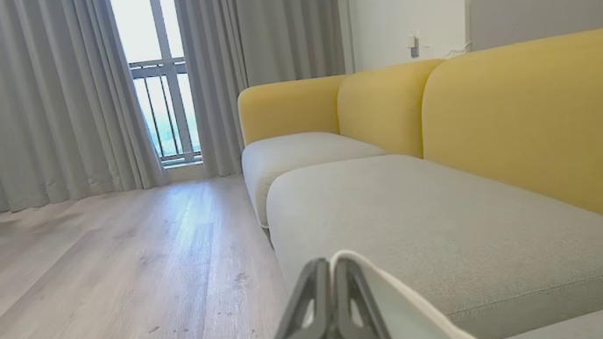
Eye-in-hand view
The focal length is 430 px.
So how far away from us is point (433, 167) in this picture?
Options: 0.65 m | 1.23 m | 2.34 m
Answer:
1.23 m
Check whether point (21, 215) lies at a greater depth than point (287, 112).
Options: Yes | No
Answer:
Yes
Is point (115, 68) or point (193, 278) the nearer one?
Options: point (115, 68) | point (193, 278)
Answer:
point (193, 278)
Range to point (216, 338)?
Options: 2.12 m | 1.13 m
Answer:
1.13 m
